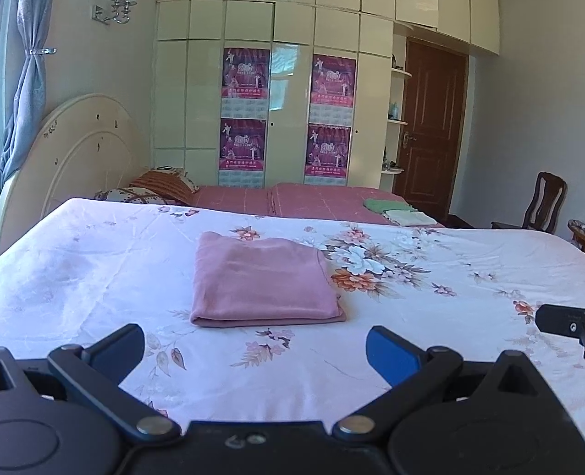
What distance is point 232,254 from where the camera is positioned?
631 mm

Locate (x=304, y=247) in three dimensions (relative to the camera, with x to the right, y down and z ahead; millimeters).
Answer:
(25, 21, 728)

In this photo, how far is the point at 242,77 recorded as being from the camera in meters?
2.625

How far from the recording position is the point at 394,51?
9.944 ft

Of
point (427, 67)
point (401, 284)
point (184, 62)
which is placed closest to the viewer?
point (401, 284)

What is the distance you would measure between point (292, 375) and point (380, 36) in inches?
120.10

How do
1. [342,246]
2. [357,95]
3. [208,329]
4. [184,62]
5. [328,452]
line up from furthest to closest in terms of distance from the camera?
[357,95], [184,62], [342,246], [208,329], [328,452]

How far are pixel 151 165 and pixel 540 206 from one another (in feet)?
11.291

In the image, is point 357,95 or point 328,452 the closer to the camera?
point 328,452

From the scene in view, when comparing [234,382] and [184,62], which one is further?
[184,62]

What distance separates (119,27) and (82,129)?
890mm

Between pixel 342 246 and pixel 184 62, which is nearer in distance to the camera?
pixel 342 246

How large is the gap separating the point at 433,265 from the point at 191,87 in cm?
252.9

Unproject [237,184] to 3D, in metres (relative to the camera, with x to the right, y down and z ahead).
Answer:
(-0.481, -0.469, 2.961)

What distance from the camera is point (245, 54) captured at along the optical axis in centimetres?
254.9

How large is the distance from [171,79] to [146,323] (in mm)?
2631

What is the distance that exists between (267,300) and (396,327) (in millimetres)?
219

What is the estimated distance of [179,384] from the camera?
14.80 inches

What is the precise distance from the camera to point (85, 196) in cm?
143.2

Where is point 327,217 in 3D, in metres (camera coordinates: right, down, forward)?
(0.185, -0.108, 1.825)

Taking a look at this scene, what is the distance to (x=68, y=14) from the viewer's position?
1.064 meters

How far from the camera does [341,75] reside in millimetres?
2723

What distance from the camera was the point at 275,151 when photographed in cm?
291.1
